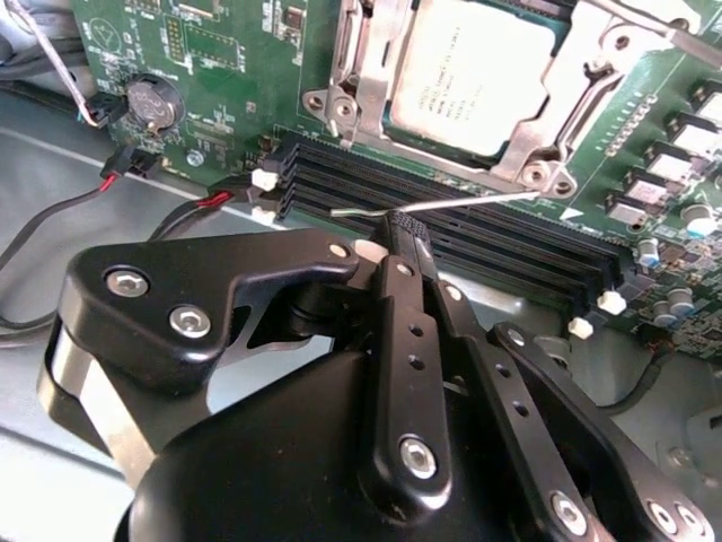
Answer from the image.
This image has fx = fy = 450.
spatial distance the green motherboard near (216, 68) to point (526, 420) (inches) = 6.1
point (366, 387) to point (597, 356) straight line (inches) = 6.2
point (366, 387) vs point (253, 112) nearer = point (366, 387)
point (396, 455) camera range (inches) = 2.4
nearest to cam (point (597, 356)|the green motherboard near (216, 68)) = green motherboard near (216, 68)
point (426, 385) z distance from camera (inches) = 3.1
range to point (93, 105) (inches) = 7.0
